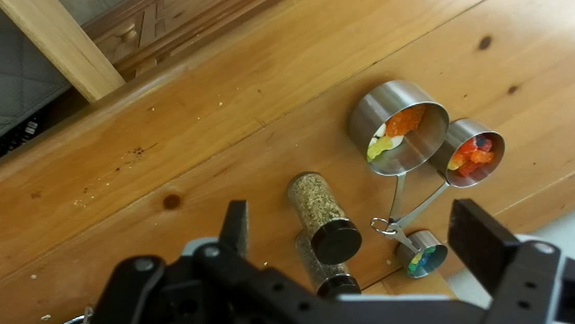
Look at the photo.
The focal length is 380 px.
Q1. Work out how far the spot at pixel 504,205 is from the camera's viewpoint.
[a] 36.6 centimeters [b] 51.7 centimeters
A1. b

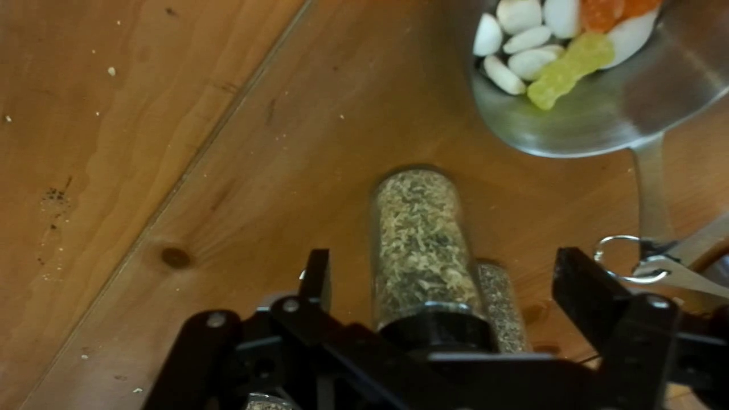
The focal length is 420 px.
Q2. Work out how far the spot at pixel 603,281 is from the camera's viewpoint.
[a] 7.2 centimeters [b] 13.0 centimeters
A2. b

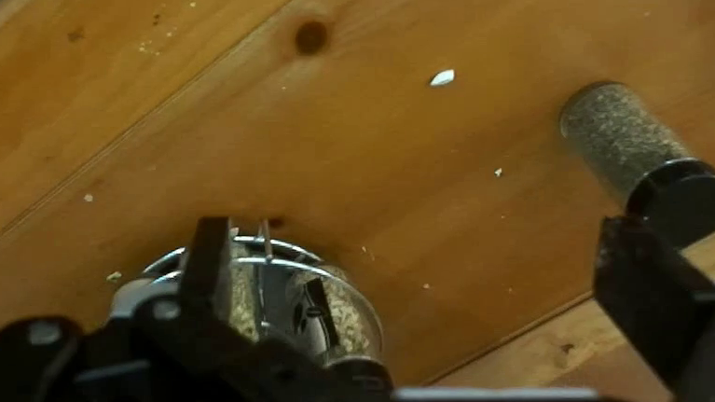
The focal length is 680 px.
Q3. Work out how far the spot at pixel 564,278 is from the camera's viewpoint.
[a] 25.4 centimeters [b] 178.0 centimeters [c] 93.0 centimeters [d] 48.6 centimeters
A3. d

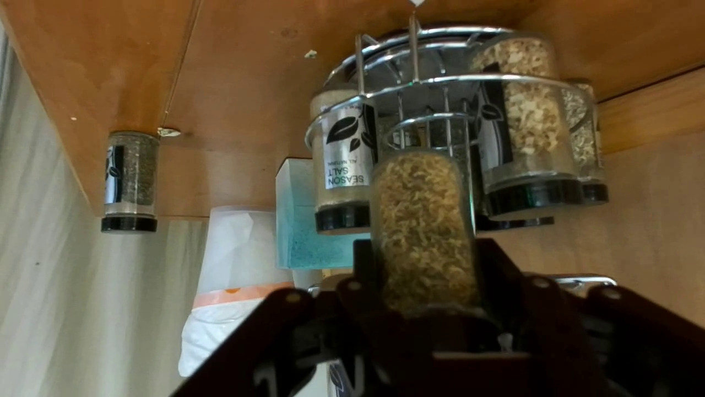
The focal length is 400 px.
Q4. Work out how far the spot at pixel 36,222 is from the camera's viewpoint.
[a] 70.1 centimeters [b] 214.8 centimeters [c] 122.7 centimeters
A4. c

